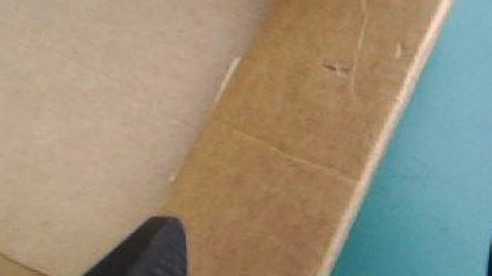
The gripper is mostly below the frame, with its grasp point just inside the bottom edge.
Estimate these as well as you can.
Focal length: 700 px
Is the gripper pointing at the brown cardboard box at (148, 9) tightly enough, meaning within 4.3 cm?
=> nope
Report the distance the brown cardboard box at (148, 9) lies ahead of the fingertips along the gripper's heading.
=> ~0.211 m
